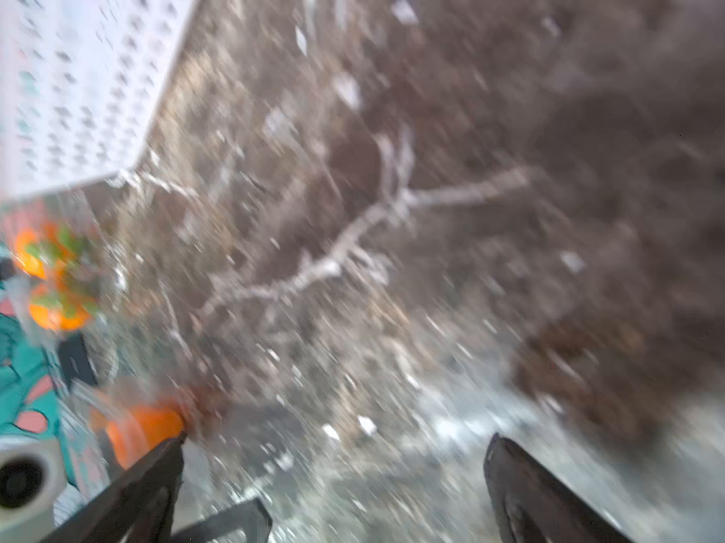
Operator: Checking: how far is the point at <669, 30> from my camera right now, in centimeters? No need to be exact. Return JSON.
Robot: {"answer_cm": 8}
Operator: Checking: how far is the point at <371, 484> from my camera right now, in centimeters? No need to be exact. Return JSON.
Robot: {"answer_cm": 16}
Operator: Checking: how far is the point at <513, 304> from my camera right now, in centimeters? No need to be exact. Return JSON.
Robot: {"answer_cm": 11}
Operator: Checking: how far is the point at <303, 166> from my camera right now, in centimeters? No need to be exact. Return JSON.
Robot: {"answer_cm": 15}
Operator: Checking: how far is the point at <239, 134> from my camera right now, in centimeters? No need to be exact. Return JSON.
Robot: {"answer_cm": 17}
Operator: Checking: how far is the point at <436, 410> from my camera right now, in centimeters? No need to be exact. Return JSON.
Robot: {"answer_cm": 13}
